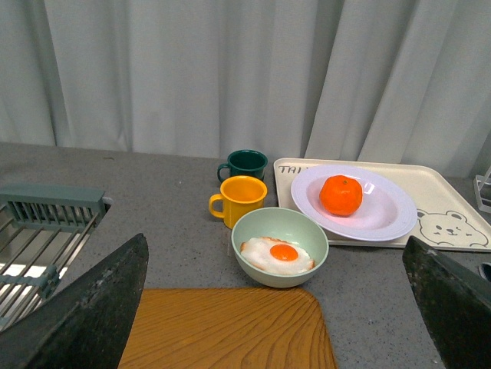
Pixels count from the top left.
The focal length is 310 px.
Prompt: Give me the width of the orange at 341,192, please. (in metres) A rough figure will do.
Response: For the orange at 341,192, the width is 0.07 m.

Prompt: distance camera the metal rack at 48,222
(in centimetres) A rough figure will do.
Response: The estimated depth of the metal rack at 48,222 from the camera is 60 cm.

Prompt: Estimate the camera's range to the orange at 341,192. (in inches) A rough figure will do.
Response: From the viewpoint of this photo, the orange at 341,192 is 21 in away.

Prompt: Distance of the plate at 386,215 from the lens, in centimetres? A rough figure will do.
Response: The depth of the plate at 386,215 is 56 cm.

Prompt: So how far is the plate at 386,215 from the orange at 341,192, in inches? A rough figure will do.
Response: Straight-line distance, the plate at 386,215 to the orange at 341,192: 4 in.

